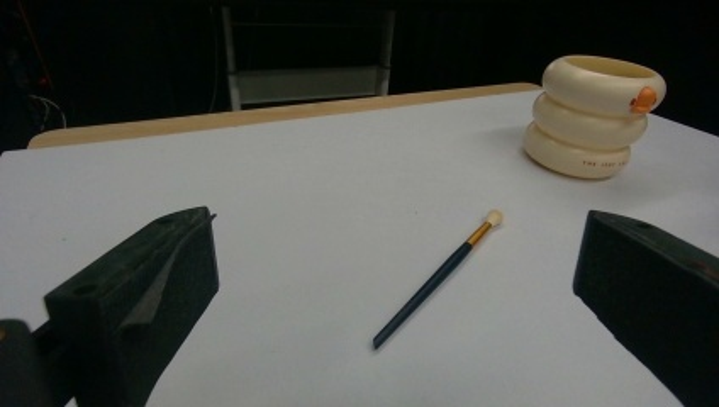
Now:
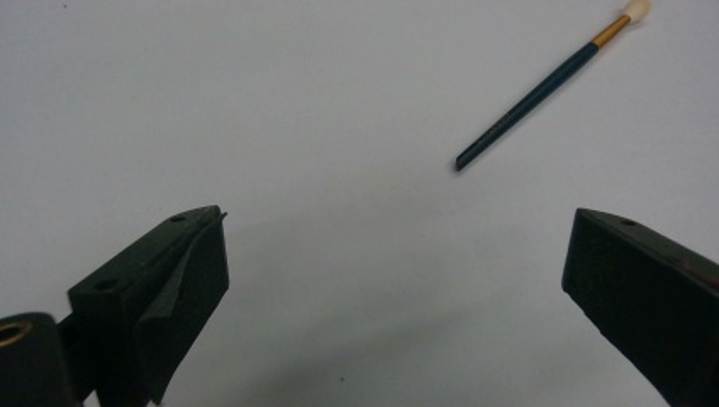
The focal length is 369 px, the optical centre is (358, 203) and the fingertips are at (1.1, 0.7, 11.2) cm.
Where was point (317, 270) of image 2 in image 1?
out of view
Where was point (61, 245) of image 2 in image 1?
out of view
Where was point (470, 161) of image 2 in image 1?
[385, 340]
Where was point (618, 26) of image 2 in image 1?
[483, 229]
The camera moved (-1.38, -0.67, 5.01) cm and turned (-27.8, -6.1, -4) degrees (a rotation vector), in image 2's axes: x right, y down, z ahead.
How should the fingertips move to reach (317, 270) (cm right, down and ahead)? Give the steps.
In image 1: out of view, so can't triangulate
Depth ~ 13.4 cm
Right of the camera = (x - centre x) * depth / focal length = (317 - 358) * 13.4 / 369 = -1.5 cm
Down from the camera = (y - centre y) * depth / focal length = (270 - 203) * 13.4 / 369 = 2.4 cm
Offset = (right, down, depth) - fingertips = (-1.5, 2.4, 13.4) - (1.1, 0.7, 11.2) = (-2.6, 1.7, 2.2) cm
Between the fingers? no
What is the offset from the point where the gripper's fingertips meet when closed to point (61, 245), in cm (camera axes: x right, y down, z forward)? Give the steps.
In image 1: out of view, so can't triangulate
Depth ~ 13.4 cm
Right of the camera = (x - centre x) * depth / focal length = (61 - 358) * 13.4 / 369 = -10.8 cm
Down from the camera = (y - centre y) * depth / focal length = (245 - 203) * 13.4 / 369 = 1.5 cm
Offset = (right, down, depth) - fingertips = (-10.8, 1.5, 13.4) - (1.1, 0.7, 11.2) = (-11.9, 0.8, 2.2) cm
Between the fingers? no
